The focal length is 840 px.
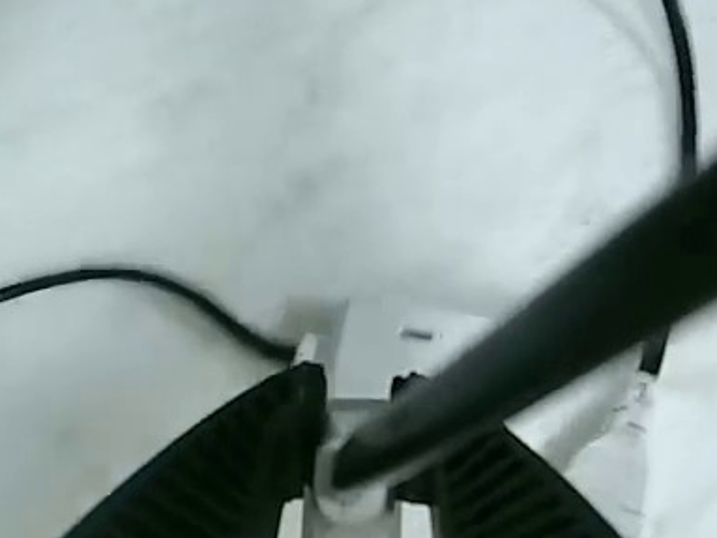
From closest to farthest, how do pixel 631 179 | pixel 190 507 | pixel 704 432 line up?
pixel 190 507 < pixel 704 432 < pixel 631 179

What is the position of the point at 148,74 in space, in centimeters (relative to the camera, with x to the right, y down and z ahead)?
(-5.6, -5.2, 23.0)

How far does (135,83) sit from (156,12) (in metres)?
0.024

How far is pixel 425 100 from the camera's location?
232 millimetres

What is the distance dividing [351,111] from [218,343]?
7.3 cm

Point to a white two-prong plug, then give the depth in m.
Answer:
(345,523), 0.120 m

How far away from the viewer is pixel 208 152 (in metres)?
0.222

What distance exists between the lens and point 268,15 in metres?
0.239

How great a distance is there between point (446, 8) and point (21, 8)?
0.383 feet

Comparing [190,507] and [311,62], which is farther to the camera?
[311,62]

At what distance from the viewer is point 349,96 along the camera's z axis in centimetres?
23.1

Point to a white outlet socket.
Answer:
[395,340]

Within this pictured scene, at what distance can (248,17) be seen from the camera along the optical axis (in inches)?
9.39

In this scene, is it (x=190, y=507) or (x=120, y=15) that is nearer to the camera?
(x=190, y=507)

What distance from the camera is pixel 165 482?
105mm

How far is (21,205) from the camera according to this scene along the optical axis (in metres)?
0.214

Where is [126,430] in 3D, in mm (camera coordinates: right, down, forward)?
(-53, 37, 194)

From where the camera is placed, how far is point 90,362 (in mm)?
200

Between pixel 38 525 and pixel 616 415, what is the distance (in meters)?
0.134
